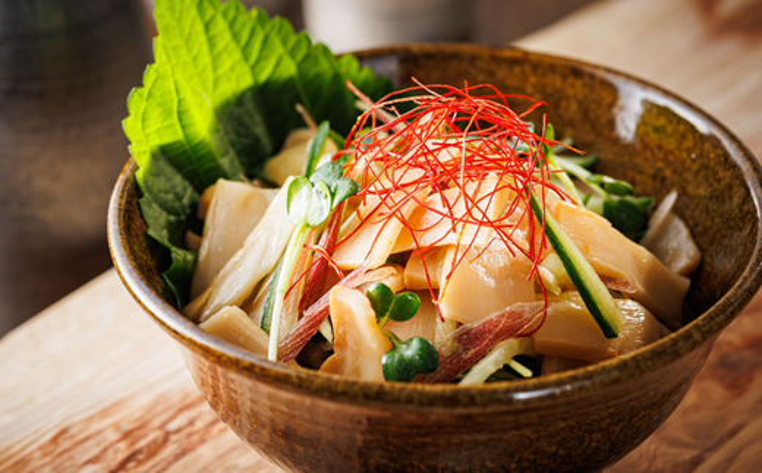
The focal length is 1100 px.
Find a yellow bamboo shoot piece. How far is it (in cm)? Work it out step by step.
Pixel: (248, 262)
Opposite edges: (201, 321), (286, 186)
Apparent size = √((286 − 201)² + (321 − 186)²) = 160 px
Actual size ≈ 3.3 cm
Depth = focal length × actual size / apparent size = 1100 × 3.3 / 160 = 22.7 cm
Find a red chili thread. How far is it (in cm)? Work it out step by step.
Pixel: (455, 161)
Opposite edges: (352, 129), (566, 196)
Apparent size = √((566 − 352)² + (196 − 129)²) = 224 px
Actual size ≈ 4.7 cm
Depth = focal length × actual size / apparent size = 1100 × 4.7 / 224 = 23.1 cm
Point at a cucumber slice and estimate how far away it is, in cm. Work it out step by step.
Pixel: (582, 276)
Opposite edges: (532, 192), (619, 333)
Apparent size = √((619 − 532)² + (333 − 192)²) = 166 px
Actual size ≈ 3.1 cm
Depth = focal length × actual size / apparent size = 1100 × 3.1 / 166 = 20.5 cm
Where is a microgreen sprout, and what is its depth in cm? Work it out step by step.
Pixel: (306, 217)
Opposite edges: (268, 358), (330, 161)
Apparent size = √((330 − 268)² + (358 − 161)²) = 207 px
Actual size ≈ 4.0 cm
Depth = focal length × actual size / apparent size = 1100 × 4.0 / 207 = 21.3 cm
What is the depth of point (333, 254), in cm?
21.9
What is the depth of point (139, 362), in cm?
25.6
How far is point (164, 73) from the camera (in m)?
0.243
